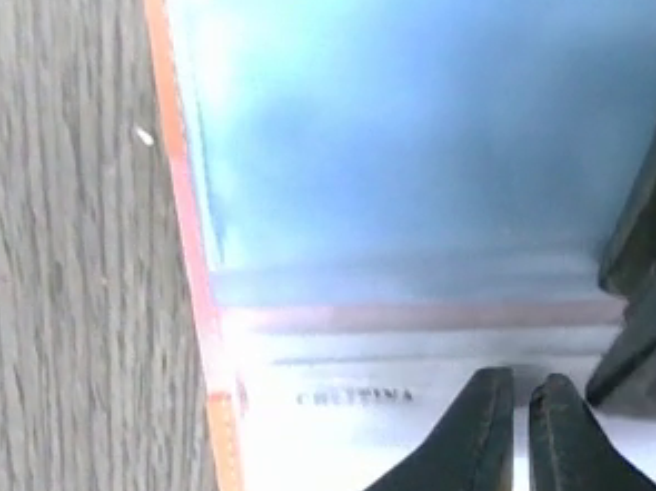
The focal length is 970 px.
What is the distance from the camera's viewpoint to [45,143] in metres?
0.142

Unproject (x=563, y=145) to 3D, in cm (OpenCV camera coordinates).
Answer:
(3.3, -1.4, 13.0)

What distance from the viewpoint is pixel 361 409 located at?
6.10 inches

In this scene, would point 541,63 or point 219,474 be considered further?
point 219,474

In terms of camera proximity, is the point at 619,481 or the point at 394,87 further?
the point at 394,87

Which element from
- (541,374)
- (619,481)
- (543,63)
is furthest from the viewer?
(541,374)

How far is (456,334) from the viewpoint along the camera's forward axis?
14.6 centimetres

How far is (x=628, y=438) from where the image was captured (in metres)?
0.148

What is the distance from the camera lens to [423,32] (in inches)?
4.92

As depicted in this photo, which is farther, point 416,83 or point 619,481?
point 416,83

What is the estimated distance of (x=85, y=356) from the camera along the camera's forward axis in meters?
0.159

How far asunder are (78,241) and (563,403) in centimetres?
7.4

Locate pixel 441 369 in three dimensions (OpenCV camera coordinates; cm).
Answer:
(1.8, 1.9, 14.9)

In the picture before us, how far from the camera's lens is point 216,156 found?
138mm

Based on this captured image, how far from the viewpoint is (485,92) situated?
0.128m

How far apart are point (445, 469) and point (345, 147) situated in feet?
0.169

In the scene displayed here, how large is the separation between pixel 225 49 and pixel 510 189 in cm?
4.2

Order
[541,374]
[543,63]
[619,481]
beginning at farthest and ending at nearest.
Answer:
[541,374], [543,63], [619,481]

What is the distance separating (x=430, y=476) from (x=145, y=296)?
6.8cm

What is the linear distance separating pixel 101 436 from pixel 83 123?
0.055m

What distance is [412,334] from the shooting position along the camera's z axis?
0.147 meters

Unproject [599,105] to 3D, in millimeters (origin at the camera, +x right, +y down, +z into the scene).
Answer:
(37, -19, 127)

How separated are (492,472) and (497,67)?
53 millimetres
